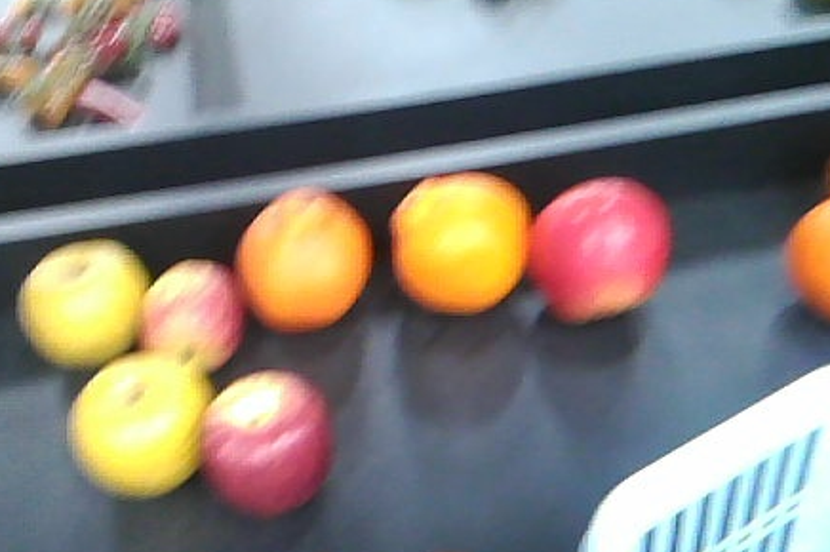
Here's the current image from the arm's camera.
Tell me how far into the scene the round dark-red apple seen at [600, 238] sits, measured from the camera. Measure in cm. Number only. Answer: 62.3
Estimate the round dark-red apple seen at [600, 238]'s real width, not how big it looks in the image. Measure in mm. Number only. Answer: 95
